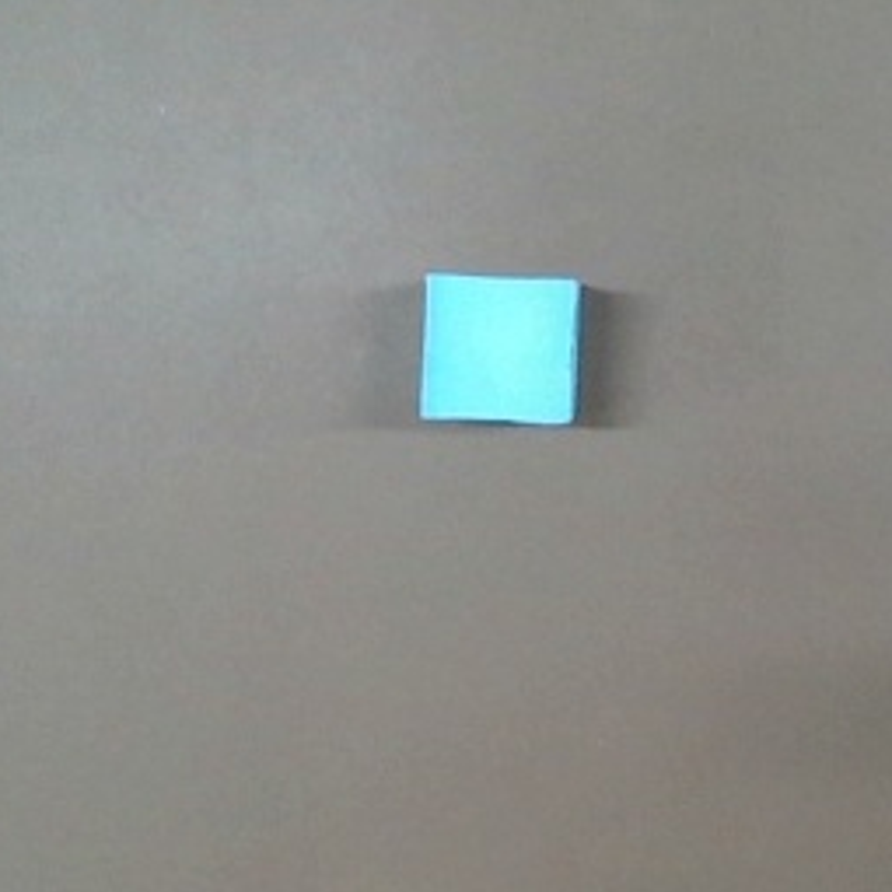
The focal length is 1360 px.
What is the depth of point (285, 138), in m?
0.597
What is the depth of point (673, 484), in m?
0.604
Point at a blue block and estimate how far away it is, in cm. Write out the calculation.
Pixel: (494, 334)
Endpoints: (426, 346), (576, 352)
Size in the image = sqrt((576 - 426)^2 + (352 - 346)^2) = 150 px
True size: about 6.0 cm
Depth = focal length * true size / size in the image = 1360 * 6.0 / 150 = 54.4 cm
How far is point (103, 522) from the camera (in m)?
0.625
